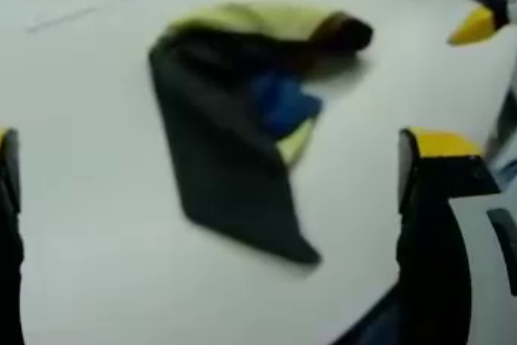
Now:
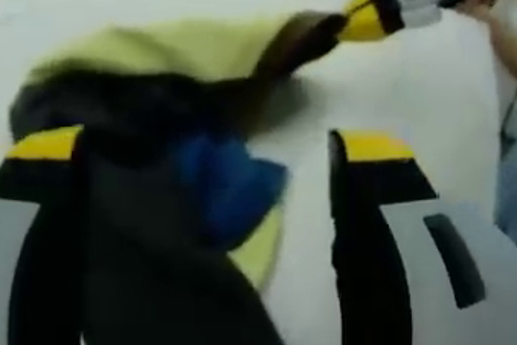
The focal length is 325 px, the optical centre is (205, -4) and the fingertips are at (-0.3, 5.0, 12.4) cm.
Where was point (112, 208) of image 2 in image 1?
[211, 109]
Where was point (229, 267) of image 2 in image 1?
[273, 151]
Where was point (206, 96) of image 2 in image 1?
[277, 49]
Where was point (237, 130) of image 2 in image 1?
[293, 74]
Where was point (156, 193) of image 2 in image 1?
[238, 103]
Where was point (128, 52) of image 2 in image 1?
[235, 18]
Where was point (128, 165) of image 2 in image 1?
[224, 88]
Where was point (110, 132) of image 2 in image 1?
[217, 66]
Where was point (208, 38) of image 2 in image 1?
[285, 13]
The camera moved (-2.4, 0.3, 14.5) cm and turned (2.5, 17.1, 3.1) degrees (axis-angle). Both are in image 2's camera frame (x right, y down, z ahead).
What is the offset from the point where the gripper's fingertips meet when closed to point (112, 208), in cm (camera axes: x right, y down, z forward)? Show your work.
In image 1: (211, 109)
Lens distortion: too large to triangulate
Estimated depth ≈ 15.9 cm
Right of the camera ≈ -5.6 cm
Down from the camera ≈ 12.8 cm
From the fingertips = (right, down, depth) - fingertips = (-5.6, 12.8, 15.9) - (-0.3, 5.0, 12.4) = (-5.3, 7.8, 3.5) cm
Between the fingers? no
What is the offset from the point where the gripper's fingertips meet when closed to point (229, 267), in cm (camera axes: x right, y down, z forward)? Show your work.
In image 1: (273, 151)
Lens distortion: too large to triangulate
Estimated depth ≈ 13.5 cm
Right of the camera ≈ 1.4 cm
Down from the camera ≈ 15.3 cm
From the fingertips = (right, down, depth) - fingertips = (1.4, 15.3, 13.5) - (-0.3, 5.0, 12.4) = (1.7, 10.3, 1.1) cm
Between the fingers? no
